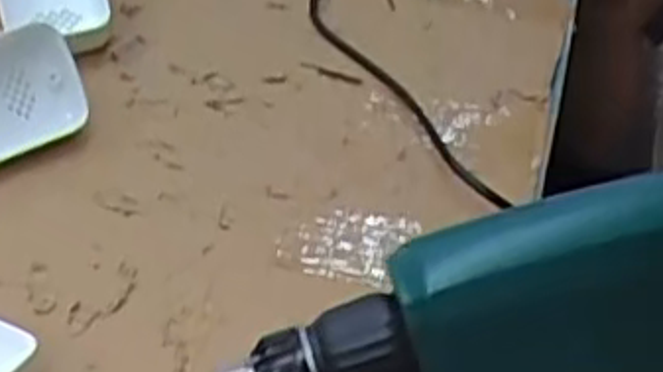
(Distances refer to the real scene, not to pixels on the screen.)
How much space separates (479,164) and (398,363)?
33.1cm

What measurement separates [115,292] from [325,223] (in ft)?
0.334

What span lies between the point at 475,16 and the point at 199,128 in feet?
0.601

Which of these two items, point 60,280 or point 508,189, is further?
point 508,189

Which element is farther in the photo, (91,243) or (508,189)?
(508,189)

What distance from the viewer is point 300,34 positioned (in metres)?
0.609

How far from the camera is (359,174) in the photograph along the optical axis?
537 millimetres

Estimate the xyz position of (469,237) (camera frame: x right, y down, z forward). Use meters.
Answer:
(0.031, 0.012, 0.250)

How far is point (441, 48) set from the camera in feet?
2.164

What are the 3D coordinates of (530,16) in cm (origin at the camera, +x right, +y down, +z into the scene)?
(11.9, -10.1, 65.7)

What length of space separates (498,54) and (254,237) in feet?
0.834

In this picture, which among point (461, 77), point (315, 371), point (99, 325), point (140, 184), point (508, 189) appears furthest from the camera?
point (461, 77)

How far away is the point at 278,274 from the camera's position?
488mm

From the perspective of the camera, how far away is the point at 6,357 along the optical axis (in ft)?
1.434

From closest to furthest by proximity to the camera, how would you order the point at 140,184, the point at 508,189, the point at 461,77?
the point at 140,184, the point at 508,189, the point at 461,77

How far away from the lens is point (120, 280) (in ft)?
1.578

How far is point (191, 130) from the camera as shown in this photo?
0.549 metres

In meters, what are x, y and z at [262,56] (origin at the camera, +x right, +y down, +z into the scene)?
(-0.038, -0.071, 0.595)

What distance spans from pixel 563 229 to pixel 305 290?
25.0 centimetres

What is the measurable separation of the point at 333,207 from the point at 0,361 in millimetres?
168

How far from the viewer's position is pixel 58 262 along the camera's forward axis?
19.00 inches

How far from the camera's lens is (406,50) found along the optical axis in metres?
0.666
